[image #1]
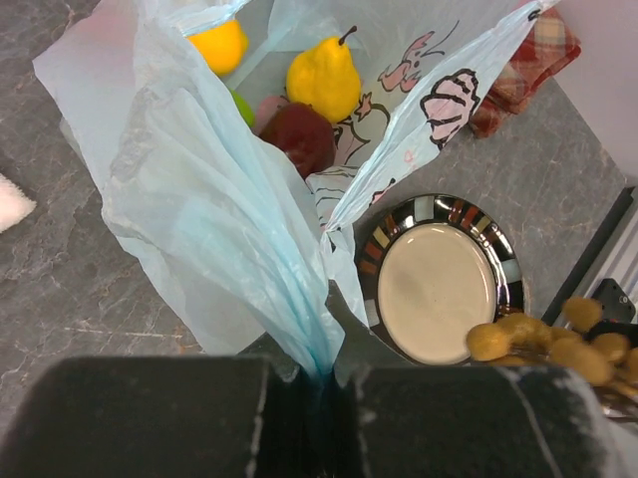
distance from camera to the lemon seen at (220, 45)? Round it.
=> 34 cm
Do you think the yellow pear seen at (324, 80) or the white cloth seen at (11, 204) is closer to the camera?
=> the white cloth
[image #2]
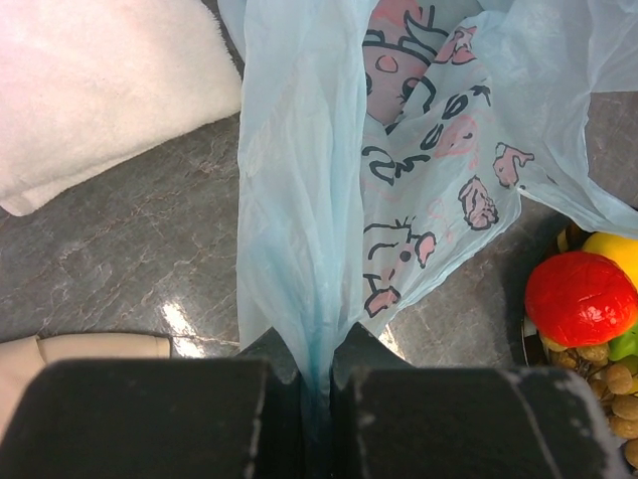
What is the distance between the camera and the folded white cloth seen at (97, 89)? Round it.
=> 26 cm
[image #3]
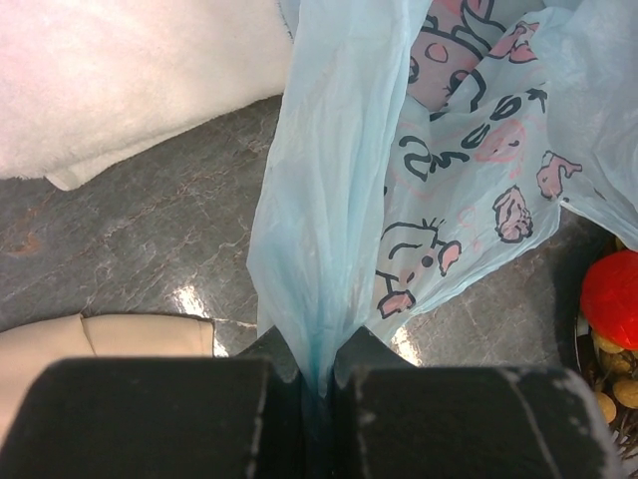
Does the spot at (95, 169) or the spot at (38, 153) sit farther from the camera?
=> the spot at (95, 169)
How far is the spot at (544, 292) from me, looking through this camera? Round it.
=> 35 cm
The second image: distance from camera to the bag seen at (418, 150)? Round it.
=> 32 cm
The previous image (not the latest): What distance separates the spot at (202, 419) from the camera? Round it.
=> 3 cm
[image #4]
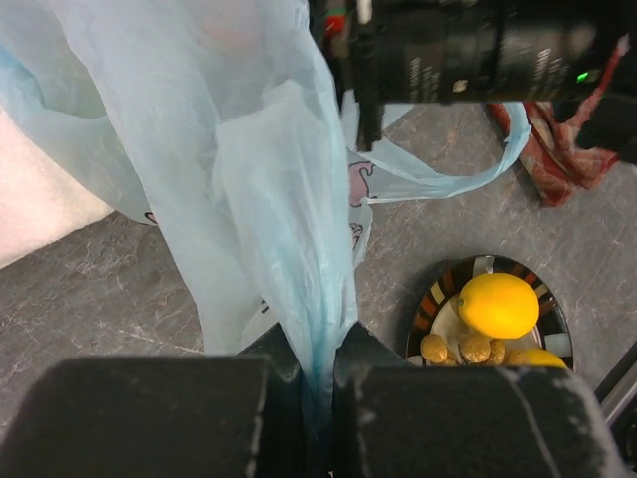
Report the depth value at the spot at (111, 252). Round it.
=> 32 cm
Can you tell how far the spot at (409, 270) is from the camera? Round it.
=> 42 cm
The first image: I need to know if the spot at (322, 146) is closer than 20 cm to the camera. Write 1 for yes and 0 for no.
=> 0
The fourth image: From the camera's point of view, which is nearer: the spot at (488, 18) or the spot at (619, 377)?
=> the spot at (488, 18)
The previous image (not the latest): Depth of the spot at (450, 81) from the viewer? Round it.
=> 33 cm
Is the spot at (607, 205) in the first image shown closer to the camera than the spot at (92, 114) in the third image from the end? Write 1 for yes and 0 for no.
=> 0
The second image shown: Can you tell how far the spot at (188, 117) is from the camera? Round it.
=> 28 cm
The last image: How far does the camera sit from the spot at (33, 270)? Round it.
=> 30 cm
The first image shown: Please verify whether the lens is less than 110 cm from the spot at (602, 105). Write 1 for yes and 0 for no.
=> 1
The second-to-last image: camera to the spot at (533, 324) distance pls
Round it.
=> 35 cm
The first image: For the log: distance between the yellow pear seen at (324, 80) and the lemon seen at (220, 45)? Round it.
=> 10 cm
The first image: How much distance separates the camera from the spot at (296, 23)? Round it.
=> 41 cm
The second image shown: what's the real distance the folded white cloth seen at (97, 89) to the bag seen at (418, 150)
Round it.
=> 24 cm
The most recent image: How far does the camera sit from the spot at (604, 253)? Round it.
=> 53 cm
